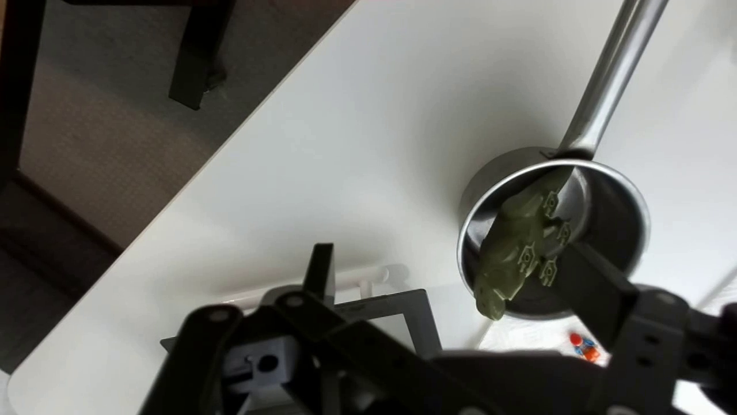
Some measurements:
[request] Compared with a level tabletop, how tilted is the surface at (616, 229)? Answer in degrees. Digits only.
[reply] 82
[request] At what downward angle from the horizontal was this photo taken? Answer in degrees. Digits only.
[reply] 64
